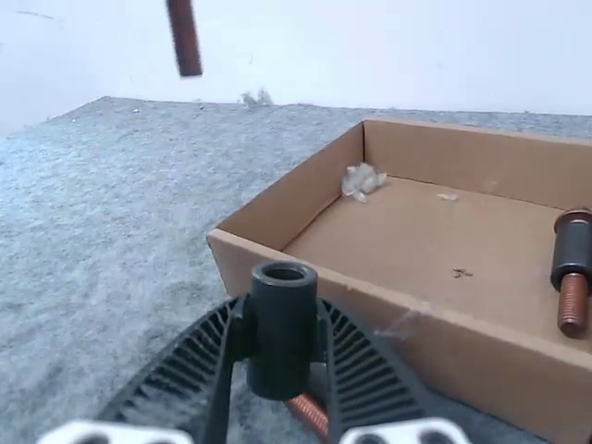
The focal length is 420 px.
- the gripped sleeve located at column 282, row 329 distance from viewpoint: 0.111 m
- true distance the surface at column 61, row 266 to the surface at column 546, row 252: 0.282 m
- depth of the cardboard box located at column 305, row 199: 0.251 m
- lens-to-surface at column 521, row 273 distance: 0.200 m
- the surface at column 61, row 266 distance to camera: 0.272 m
- measured distance the surface at column 178, row 193 to the cardboard box located at column 305, row 199: 0.125 m
